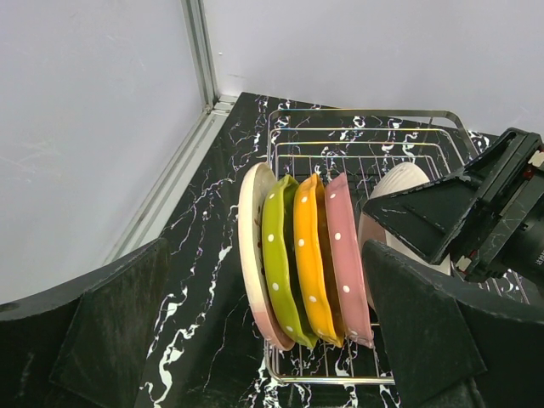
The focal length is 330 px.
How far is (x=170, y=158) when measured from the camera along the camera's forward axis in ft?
2.22

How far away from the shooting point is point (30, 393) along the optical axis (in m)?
0.07

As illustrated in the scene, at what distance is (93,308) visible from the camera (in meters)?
0.08

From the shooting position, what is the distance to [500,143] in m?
0.21

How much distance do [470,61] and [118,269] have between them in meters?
0.67

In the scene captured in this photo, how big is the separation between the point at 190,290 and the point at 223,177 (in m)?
0.22

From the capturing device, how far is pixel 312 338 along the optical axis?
331mm

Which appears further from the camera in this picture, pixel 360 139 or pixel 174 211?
pixel 360 139

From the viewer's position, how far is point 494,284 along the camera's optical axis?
18.61 inches

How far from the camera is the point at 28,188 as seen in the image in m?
0.39

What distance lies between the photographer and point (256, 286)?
0.928ft

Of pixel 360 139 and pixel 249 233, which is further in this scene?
pixel 360 139

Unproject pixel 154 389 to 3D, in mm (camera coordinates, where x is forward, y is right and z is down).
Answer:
(397, -144, 221)

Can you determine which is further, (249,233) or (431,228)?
(249,233)

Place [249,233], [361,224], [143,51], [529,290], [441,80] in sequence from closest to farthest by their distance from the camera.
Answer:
[249,233] < [361,224] < [529,290] < [143,51] < [441,80]

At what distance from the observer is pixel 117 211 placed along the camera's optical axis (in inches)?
21.91

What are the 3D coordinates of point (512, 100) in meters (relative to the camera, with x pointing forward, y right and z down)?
(0.605, 0.441, -0.197)

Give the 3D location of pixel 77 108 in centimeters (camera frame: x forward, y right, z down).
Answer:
(42.8, -25.5, -12.9)

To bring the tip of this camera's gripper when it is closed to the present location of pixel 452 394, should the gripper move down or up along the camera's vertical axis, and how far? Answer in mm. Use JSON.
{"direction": "down", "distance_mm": 26}

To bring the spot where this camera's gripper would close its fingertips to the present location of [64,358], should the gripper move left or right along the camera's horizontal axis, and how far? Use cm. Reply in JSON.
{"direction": "left", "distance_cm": 4.5}

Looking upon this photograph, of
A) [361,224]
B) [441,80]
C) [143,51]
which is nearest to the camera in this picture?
[361,224]

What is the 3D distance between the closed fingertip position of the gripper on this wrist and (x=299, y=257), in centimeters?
15.9

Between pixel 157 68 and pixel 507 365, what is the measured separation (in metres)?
0.63

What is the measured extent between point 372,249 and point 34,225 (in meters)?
0.43

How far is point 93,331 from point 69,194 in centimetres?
43.4

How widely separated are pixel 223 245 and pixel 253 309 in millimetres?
237

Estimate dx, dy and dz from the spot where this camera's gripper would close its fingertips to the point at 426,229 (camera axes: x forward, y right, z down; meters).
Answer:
(0.090, 0.113, -0.003)
